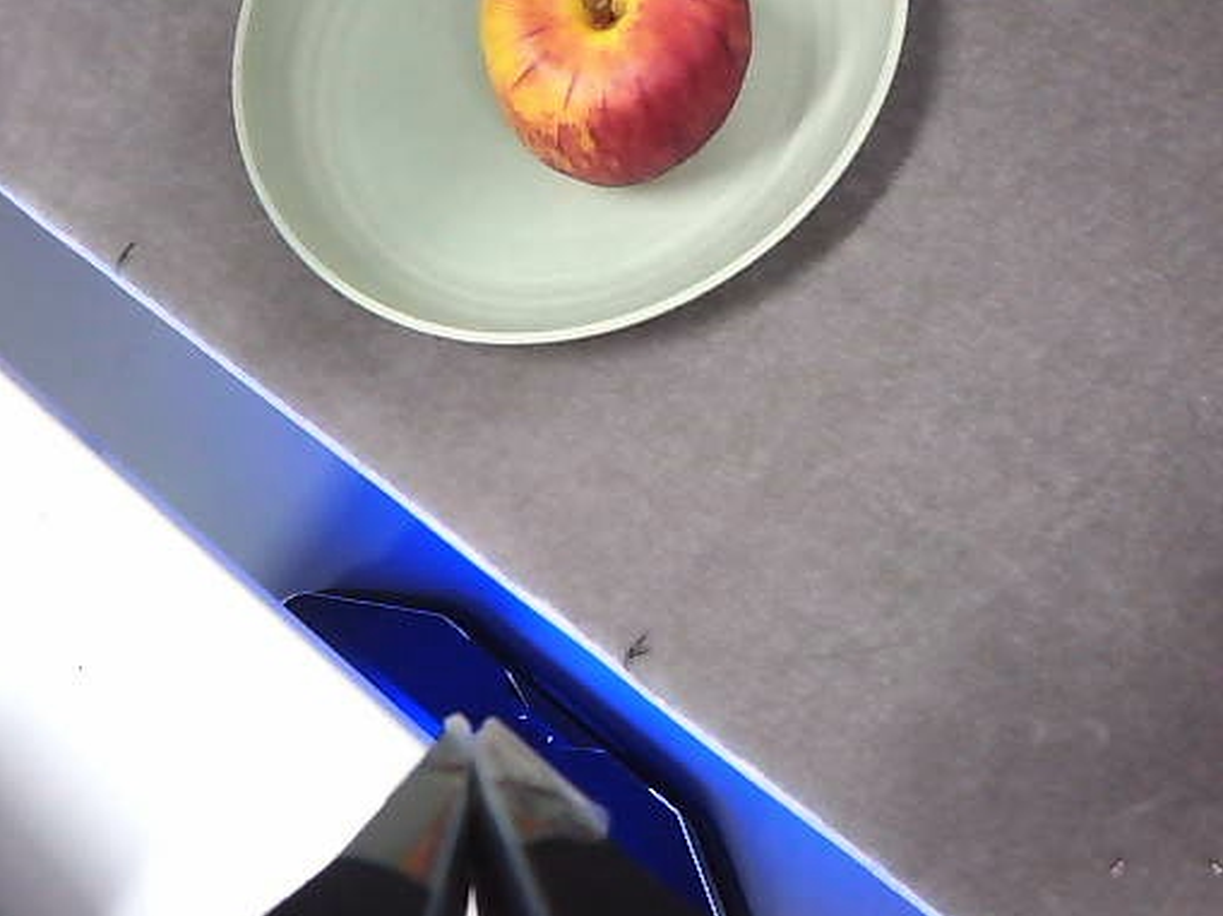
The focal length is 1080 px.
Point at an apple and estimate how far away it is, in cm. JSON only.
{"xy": [613, 68], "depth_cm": 27.1}
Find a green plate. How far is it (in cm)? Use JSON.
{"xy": [390, 171], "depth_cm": 35.6}
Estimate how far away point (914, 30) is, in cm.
32.0
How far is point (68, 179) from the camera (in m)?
0.389
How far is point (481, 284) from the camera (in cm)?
33.6
